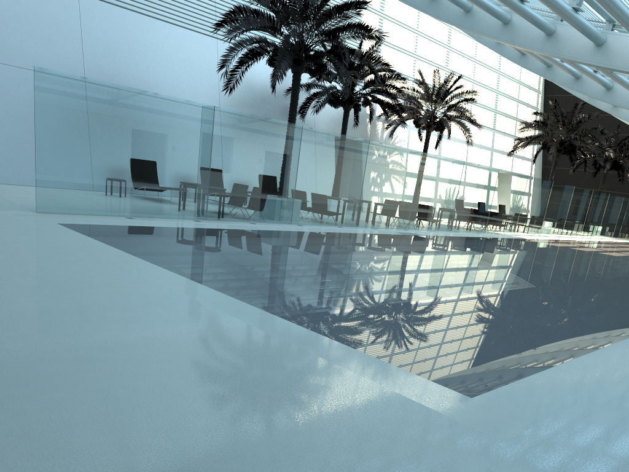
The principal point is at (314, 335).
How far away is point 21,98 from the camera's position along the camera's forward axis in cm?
1535

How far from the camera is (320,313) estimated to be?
20.1 ft

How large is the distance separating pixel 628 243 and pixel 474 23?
87.2 feet

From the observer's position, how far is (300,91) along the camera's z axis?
22739mm

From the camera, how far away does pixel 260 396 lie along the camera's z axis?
3.58 m

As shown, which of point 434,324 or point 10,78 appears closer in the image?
point 434,324

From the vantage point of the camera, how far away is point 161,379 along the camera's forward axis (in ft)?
11.9

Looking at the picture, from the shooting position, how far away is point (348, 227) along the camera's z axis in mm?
16678

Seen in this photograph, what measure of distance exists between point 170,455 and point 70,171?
983 centimetres

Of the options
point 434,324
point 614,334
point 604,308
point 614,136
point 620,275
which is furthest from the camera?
point 614,136

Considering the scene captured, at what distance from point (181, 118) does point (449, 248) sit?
7.87 m

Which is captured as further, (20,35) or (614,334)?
(20,35)

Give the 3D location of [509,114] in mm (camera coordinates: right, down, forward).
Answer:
(13066, -14846, 35879)

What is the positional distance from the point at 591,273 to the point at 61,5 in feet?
55.5

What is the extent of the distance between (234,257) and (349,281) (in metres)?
2.02

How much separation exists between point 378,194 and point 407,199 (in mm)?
1652

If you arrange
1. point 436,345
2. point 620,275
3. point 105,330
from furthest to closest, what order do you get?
point 620,275 → point 436,345 → point 105,330

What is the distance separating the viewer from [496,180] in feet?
73.7

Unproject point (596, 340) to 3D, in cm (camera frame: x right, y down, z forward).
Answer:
(352, 6, 669)

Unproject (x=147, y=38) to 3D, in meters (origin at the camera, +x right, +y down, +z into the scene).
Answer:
(-5.57, -9.88, 17.81)

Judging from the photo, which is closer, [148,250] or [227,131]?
[148,250]

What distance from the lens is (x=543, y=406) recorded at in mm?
4174

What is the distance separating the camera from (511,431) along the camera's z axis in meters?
3.63
